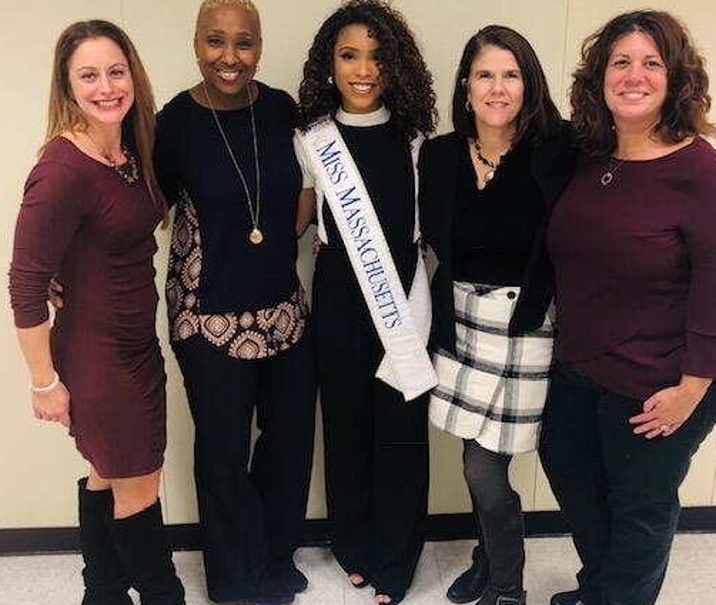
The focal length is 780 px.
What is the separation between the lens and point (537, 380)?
1.82m

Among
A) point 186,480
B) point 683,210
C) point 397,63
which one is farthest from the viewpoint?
point 186,480

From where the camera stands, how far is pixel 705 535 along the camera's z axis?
2.44 metres

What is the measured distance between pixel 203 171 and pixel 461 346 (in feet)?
2.37

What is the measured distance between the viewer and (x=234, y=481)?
201cm

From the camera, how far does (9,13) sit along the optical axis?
6.50ft

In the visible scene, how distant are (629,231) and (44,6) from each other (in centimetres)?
152

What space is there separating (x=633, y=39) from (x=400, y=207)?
0.63m

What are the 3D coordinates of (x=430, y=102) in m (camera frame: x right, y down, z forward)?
(0.17, -0.48, 1.90)

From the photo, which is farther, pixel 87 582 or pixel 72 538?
pixel 72 538

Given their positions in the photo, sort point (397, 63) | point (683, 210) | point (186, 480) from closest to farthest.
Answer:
point (683, 210), point (397, 63), point (186, 480)

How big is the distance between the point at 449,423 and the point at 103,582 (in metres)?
0.95

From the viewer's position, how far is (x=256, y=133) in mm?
1831

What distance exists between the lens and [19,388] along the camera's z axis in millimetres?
2274

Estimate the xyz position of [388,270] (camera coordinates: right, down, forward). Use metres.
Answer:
(0.07, -0.08, 1.89)

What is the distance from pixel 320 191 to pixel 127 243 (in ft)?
1.64

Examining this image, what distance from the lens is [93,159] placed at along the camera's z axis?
1575 mm

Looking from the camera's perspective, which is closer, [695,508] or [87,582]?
[87,582]

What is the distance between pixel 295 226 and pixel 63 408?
69 centimetres

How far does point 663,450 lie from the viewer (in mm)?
1716

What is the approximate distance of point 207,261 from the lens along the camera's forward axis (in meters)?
1.83

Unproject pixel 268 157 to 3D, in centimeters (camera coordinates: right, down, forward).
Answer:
(-21, -34, 184)

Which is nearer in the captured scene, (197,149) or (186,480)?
(197,149)
